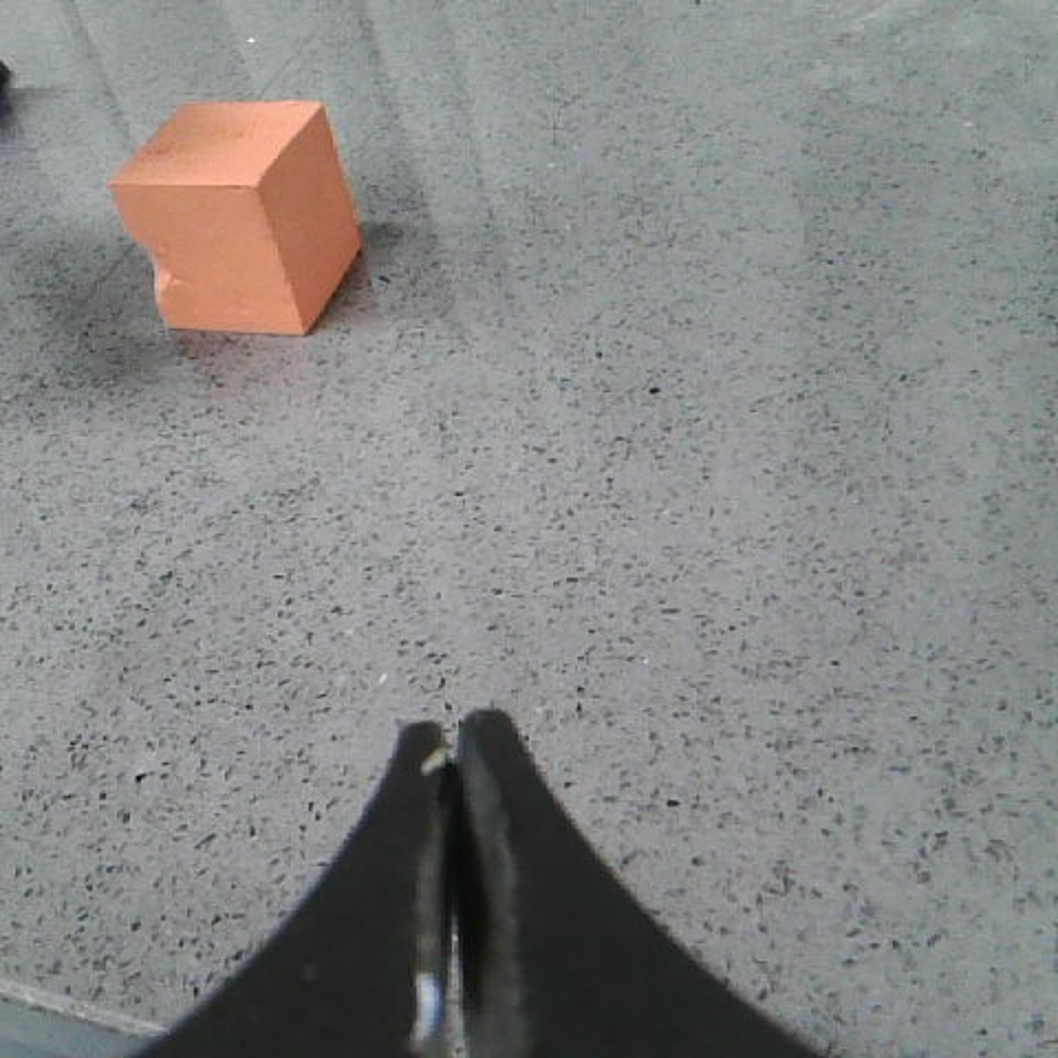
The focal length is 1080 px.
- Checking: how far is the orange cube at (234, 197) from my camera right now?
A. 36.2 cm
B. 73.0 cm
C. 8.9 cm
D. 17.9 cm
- A. 36.2 cm
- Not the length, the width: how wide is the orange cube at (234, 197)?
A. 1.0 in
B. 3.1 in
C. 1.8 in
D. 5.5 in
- B. 3.1 in
